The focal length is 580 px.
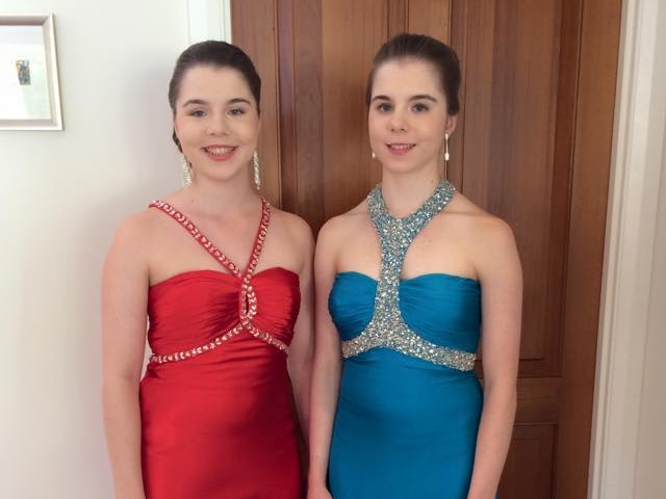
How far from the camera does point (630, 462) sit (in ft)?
5.17

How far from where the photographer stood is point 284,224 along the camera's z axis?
1290mm

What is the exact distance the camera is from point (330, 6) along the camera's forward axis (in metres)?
1.46

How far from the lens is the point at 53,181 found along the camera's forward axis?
1.39m

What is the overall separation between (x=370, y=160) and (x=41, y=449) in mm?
1138

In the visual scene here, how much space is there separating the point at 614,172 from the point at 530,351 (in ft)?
1.77

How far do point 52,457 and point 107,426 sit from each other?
0.47 meters

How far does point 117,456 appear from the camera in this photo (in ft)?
3.70

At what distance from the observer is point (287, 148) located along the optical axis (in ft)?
4.95

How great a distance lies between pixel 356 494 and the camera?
115 cm

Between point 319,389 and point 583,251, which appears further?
point 583,251

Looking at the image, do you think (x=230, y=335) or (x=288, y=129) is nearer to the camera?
(x=230, y=335)

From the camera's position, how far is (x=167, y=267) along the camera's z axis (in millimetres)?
1142

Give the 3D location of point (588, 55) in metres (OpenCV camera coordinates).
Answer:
(0.66, -0.50, 1.51)

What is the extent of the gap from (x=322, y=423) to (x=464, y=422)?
0.96ft

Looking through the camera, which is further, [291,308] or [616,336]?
[616,336]

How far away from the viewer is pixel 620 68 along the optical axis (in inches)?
57.0

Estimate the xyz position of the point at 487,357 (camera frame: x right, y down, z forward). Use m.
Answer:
(0.30, 0.21, 1.14)

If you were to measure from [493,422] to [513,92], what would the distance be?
0.87 meters

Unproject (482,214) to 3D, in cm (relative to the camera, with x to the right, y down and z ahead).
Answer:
(30, -7, 116)

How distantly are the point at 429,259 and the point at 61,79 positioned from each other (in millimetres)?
957
